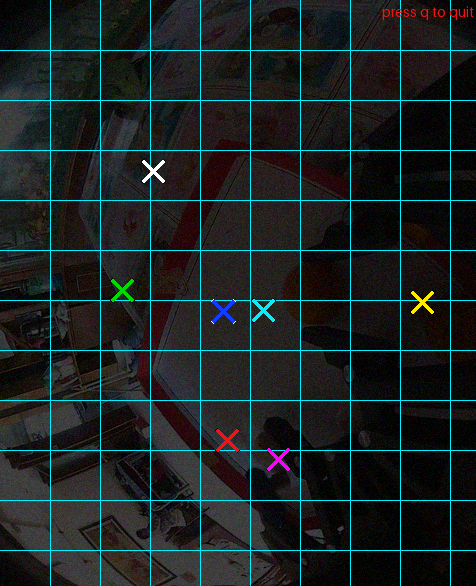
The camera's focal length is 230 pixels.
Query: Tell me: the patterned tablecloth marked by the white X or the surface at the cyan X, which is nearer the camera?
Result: The surface at the cyan X.
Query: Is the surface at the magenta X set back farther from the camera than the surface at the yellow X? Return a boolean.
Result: True
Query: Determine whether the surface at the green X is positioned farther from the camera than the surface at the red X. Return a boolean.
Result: True
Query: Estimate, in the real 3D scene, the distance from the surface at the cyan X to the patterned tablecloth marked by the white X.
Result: 20.8 cm.
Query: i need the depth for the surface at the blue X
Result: 17.5 cm.
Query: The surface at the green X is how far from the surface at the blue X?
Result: 19.7 cm.
